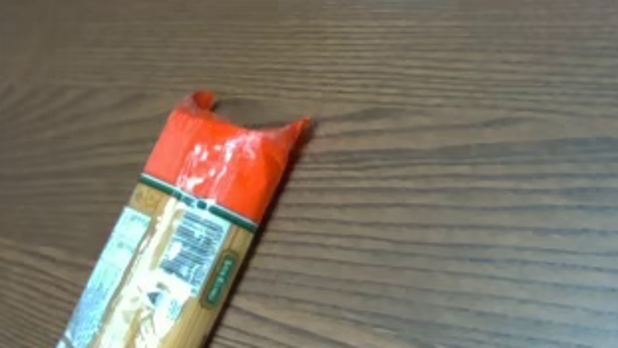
The camera is separated from point (388, 197) by 33.9 cm.
distance from point (388, 197) to point (100, 130) is roughly 22.9 cm
The distance of point (134, 74) from point (469, 58) is about 24.1 cm.
Of point (134, 74) and point (169, 309), the camera is closer to point (169, 309).
The z-distance from the camera to point (279, 235) is 36.0 cm.
The z-distance from the camera to point (352, 287) is 32.7 cm.
